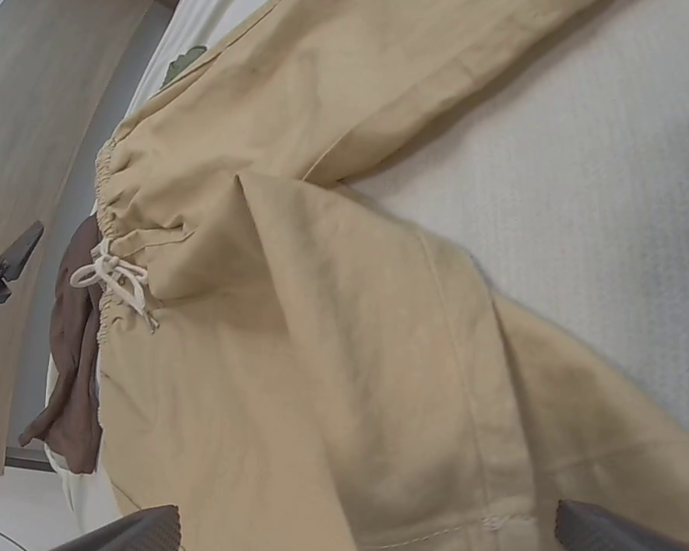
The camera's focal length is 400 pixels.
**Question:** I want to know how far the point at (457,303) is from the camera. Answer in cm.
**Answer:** 10.4 cm

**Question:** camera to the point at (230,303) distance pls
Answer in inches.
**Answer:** 8.7 in

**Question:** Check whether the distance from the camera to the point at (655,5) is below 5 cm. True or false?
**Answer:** false

